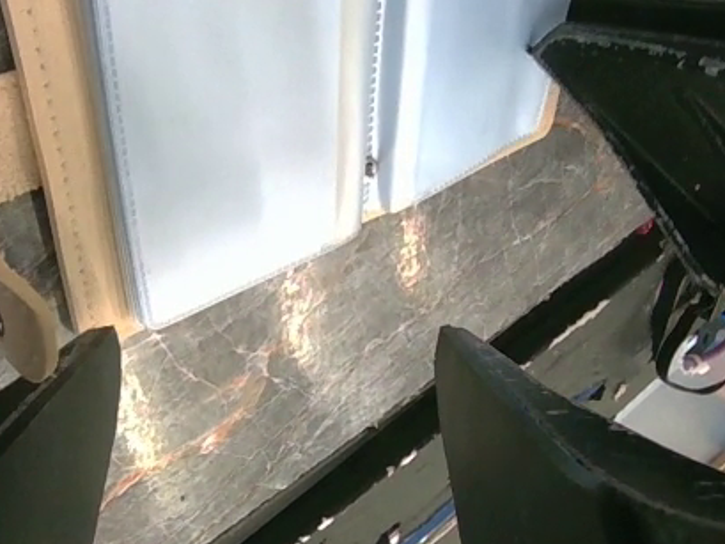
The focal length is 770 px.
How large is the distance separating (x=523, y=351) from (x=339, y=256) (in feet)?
0.498

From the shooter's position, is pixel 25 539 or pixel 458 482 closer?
pixel 25 539

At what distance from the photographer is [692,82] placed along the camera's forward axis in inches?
7.36

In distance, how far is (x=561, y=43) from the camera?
19.8cm

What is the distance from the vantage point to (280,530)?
269 mm

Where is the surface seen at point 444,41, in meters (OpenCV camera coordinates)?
(0.019, -0.054, 0.180)

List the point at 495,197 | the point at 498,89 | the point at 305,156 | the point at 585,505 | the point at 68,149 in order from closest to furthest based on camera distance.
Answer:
1. the point at 585,505
2. the point at 68,149
3. the point at 305,156
4. the point at 498,89
5. the point at 495,197

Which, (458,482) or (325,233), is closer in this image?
(458,482)

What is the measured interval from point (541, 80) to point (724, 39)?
0.152 feet

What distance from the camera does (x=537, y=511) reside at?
0.094m

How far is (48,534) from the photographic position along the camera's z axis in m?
0.100

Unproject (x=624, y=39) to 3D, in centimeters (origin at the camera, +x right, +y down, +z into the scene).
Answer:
(6.3, -5.6, 19.0)

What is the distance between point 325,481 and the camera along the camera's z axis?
0.918 feet

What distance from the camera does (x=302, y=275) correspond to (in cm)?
19.8

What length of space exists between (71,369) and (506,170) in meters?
0.163

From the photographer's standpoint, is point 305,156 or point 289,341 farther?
point 289,341

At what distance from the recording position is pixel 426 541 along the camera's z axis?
1.125ft

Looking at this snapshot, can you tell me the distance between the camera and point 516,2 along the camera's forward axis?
0.193m

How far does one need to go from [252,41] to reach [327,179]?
4.3cm

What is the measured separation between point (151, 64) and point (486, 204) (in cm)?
13.8

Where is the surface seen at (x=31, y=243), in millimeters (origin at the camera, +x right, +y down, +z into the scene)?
(-62, -5, 137)

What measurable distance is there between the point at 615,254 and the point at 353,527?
177 mm

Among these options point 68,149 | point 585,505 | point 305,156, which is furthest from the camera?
point 305,156
